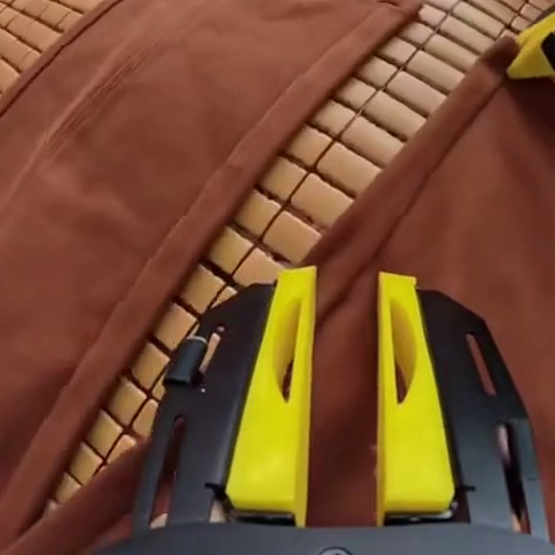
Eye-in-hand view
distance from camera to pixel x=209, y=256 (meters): 0.20
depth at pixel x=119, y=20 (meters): 0.25
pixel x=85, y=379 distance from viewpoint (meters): 0.19
